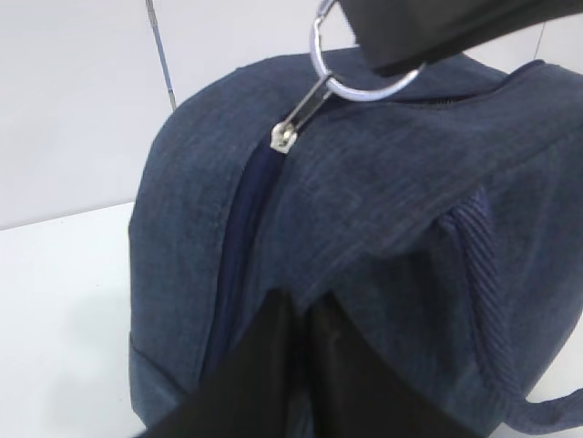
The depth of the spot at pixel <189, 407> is 6.9 cm.
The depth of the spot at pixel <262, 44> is 39.3 cm.
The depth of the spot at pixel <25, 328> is 31.3 cm.
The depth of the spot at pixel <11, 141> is 39.0 cm.
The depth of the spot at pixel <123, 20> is 35.0 cm.
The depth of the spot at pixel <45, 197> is 42.3 cm.
